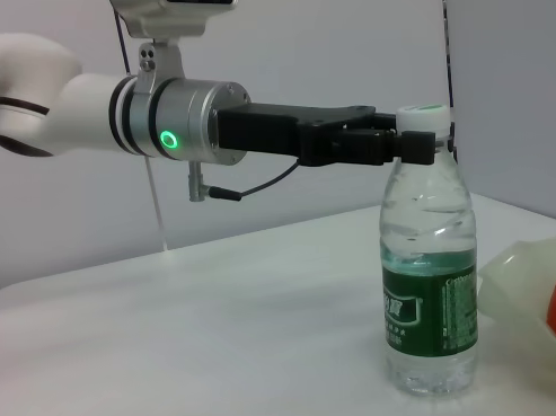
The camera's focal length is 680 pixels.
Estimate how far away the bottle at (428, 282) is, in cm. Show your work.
Physical size ≈ 18.0 cm
Opposite edges: (426, 106), (430, 394)
Apparent size = sqrt((430 - 426)^2 + (394 - 106)^2) = 288 px
Distance = focal length * physical size / apparent size = 680 * 18.0 / 288 = 42.5 cm
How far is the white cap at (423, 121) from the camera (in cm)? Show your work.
Physical size ≈ 3.2 cm
Opposite edges: (396, 121), (451, 121)
Apparent size = 451 - 396 = 55 px
Distance = focal length * physical size / apparent size = 680 * 3.2 / 55 = 39.6 cm
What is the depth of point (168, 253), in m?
0.82
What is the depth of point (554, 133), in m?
0.74
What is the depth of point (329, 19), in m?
0.85
